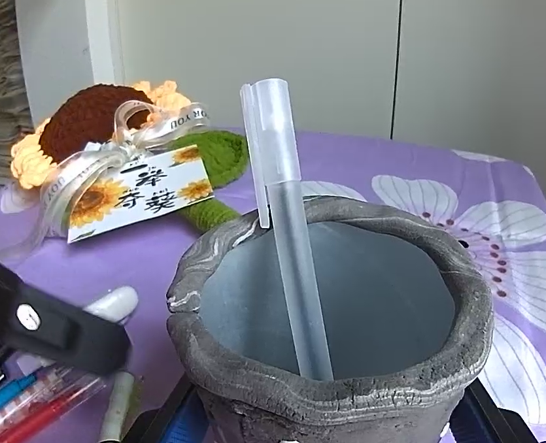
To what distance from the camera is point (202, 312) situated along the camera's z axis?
86 mm

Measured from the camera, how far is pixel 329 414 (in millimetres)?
59

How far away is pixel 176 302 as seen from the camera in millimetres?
84

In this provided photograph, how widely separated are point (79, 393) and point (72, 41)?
0.718 m

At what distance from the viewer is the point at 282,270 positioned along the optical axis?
10.3cm

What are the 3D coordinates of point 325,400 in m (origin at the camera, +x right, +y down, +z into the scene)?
(0.008, 0.029, 0.061)

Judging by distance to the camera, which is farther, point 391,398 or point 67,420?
point 67,420

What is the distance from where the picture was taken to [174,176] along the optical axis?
0.982 ft

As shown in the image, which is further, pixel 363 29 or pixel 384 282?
pixel 363 29

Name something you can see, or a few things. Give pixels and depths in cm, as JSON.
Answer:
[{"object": "printed card", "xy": [138, 201], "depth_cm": 27.9}, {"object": "rough grey clay pot", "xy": [334, 407], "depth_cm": 6.0}]

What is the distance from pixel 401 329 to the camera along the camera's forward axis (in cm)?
9.8

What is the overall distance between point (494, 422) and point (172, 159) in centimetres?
29.7

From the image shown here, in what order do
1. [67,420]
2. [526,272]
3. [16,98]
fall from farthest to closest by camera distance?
[16,98] > [526,272] > [67,420]

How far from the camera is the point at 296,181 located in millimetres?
102

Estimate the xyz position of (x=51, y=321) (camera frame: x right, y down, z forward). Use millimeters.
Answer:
(-64, 26, 100)

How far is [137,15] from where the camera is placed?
26.04 inches

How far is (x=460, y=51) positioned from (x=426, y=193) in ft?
1.128

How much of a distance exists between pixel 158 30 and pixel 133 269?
574 millimetres
